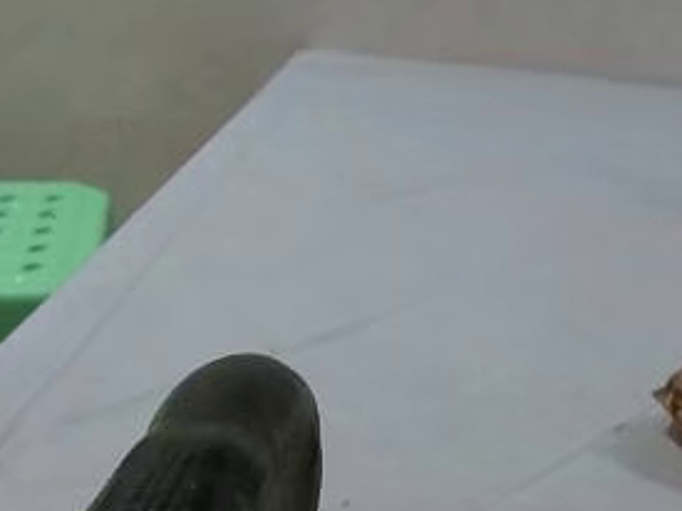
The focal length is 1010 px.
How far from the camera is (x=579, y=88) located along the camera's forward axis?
879 mm

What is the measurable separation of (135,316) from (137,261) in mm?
54

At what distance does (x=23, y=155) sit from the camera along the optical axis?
1.003m

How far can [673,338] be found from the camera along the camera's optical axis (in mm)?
391

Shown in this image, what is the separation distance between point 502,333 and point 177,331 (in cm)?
12.1

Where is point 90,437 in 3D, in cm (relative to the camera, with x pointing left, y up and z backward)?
(7.2, -5.4, -30.0)

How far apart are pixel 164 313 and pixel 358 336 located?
0.237 ft

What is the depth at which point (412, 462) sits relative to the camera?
0.297m

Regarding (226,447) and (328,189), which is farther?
(328,189)

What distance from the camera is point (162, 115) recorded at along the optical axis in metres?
0.979

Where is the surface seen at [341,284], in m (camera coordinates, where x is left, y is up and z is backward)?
(-0.001, -0.012, -0.422)

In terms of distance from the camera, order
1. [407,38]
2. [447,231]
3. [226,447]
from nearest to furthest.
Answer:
[226,447] → [447,231] → [407,38]

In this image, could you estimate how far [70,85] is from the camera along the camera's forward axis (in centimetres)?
97.7

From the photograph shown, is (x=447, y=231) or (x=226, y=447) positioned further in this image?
(x=447, y=231)

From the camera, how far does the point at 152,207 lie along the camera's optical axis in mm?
497

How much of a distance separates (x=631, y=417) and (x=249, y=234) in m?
0.209

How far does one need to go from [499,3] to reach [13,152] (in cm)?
47.7

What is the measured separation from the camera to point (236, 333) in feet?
1.217

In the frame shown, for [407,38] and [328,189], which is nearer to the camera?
[328,189]

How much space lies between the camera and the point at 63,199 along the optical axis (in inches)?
35.51

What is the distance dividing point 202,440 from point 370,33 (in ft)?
2.913

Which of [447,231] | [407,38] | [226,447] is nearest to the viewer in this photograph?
[226,447]

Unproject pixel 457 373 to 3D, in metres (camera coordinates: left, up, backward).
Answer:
(-0.041, -0.042, -0.352)
